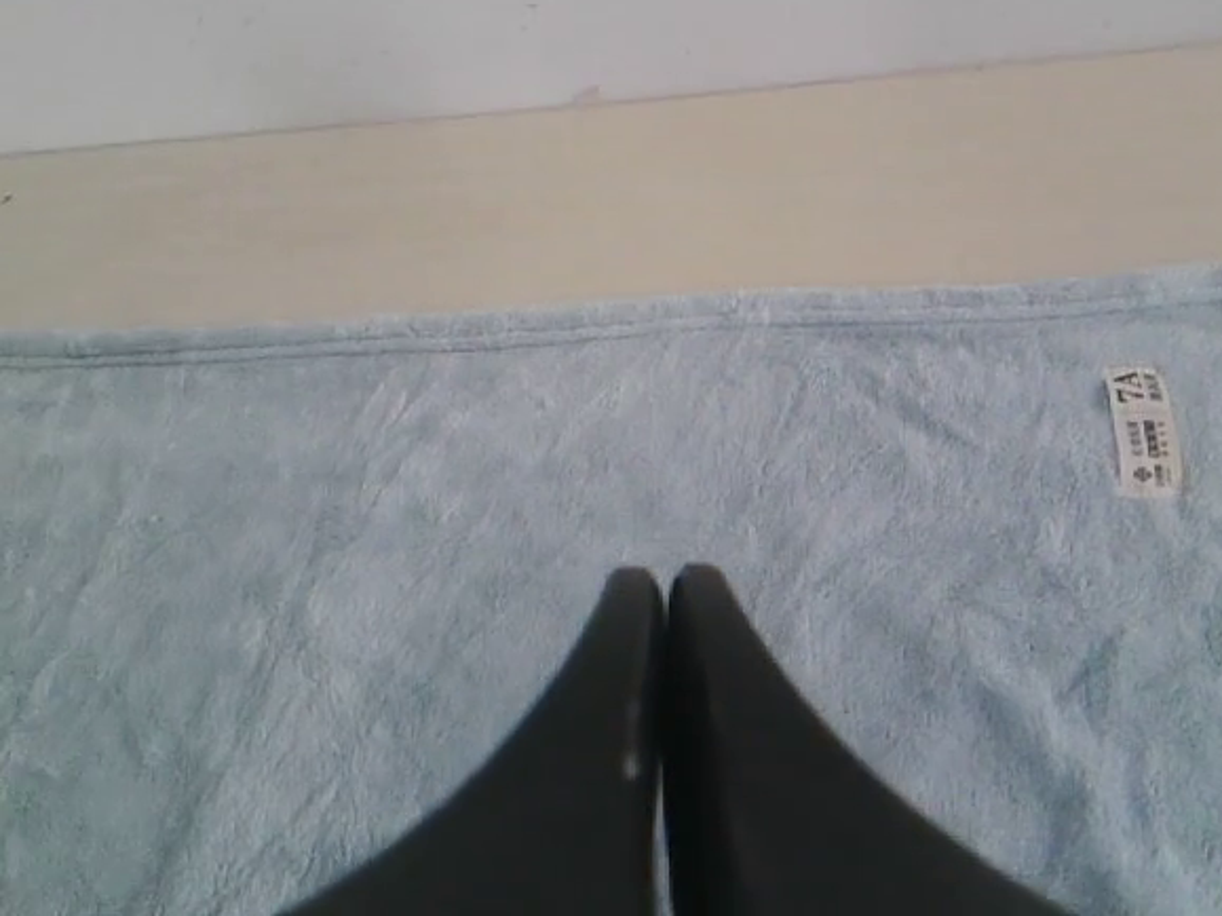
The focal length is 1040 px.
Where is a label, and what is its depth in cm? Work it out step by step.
Position in the image: (1142, 408)
Edge pixels: (1115, 435), (1173, 428)
Apparent size = sqrt((1173 - 1115)^2 + (435 - 428)^2) = 58 px
Real size: about 2.1 cm
Distance = focal length * real size / apparent size = 1040 * 2.1 / 58 = 37.7 cm
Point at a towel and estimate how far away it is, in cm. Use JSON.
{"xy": [307, 558], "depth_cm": 43.8}
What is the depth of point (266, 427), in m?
0.491
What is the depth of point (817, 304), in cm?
46.0
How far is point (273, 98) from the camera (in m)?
0.635
